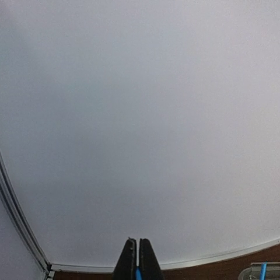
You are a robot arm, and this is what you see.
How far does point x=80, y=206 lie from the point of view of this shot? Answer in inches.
17.8 inches

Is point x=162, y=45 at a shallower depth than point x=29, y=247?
Yes

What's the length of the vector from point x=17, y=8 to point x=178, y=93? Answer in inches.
15.3 inches

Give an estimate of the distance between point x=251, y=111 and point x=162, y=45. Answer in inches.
9.5 inches

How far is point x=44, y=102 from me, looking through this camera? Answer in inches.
14.4 inches

